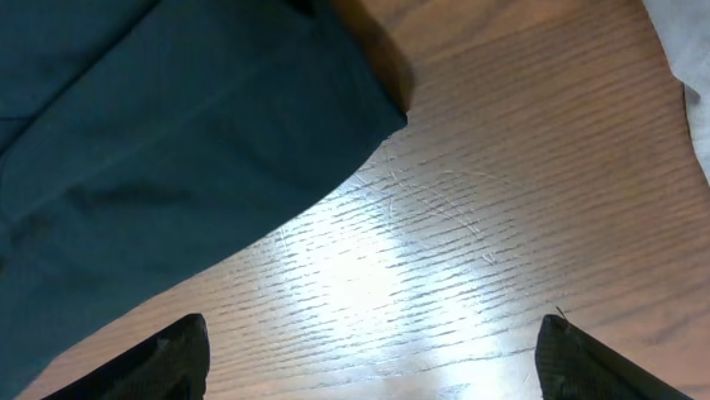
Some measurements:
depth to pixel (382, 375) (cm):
24.3
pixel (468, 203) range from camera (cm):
19.2
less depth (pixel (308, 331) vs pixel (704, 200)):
pixel (704, 200)
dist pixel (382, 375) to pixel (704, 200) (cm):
18.7
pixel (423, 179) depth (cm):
18.9
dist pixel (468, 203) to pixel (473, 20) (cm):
7.9
